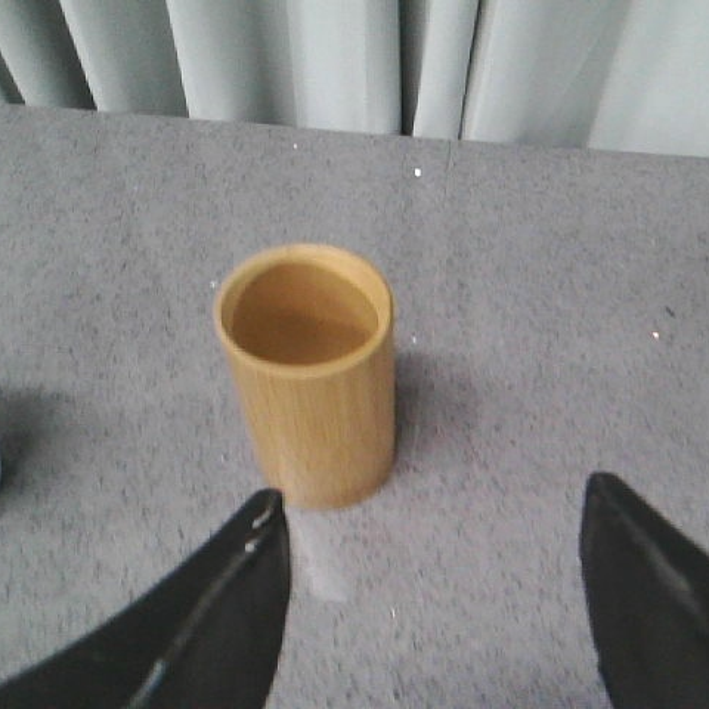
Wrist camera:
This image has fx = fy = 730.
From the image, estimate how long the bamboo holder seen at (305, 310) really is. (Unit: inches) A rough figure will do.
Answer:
~6 in
